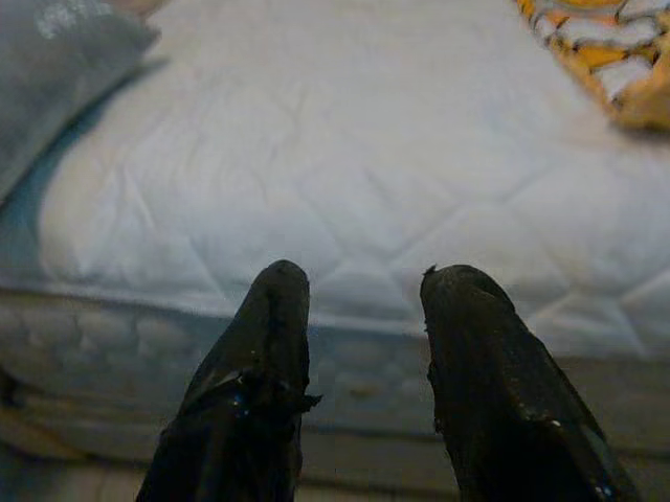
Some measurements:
(1) Compare the depth of the surface at (x=252, y=232) and the surface at (x=103, y=43). Which is farther?
Solution: The surface at (x=103, y=43).
(2) Could you estimate how much farther the surface at (x=68, y=169) is from the camera than the surface at (x=577, y=205)? A rough figure will do.
Solution: 10 cm.
(3) Could you work out the distance between the surface at (x=582, y=321) and the surface at (x=252, y=232)? A rough figure will do.
Solution: 30 cm.
(4) Based on this photo, what's the distance between the surface at (x=577, y=205) and the surface at (x=103, y=43)? A rough figure will do.
Solution: 58 cm.
(5) Work out which of the surface at (x=582, y=321) and the surface at (x=492, y=337) is closer to the camera.
Solution: The surface at (x=492, y=337).
(6) The surface at (x=46, y=24) is how far from the camera? A rough figure will do.
Solution: 49 cm.
